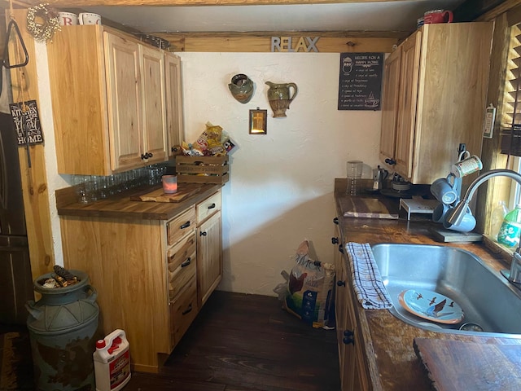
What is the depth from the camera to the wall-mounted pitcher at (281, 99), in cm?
299.2
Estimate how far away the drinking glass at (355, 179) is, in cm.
304.7
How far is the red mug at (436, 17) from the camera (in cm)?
199.2
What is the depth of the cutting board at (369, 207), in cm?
250.4
